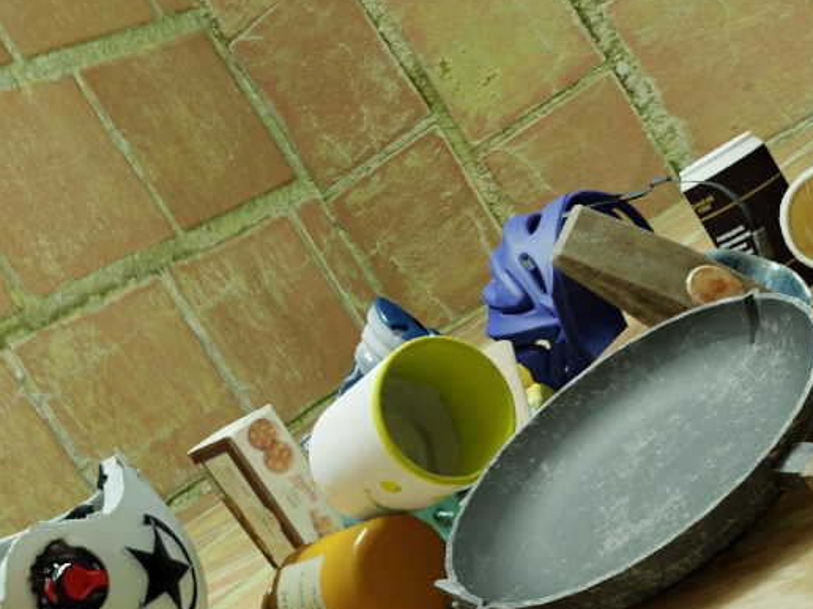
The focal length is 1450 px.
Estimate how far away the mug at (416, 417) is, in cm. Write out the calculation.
Endpoints: (331, 506), (498, 363)
True span ≈ 12.1 cm
Span in pixels = √((498 - 331)² + (506 - 363)²) = 220 px
Depth = focal length · true span / span in pixels = 1450 · 12.1 / 220 = 79.8 cm
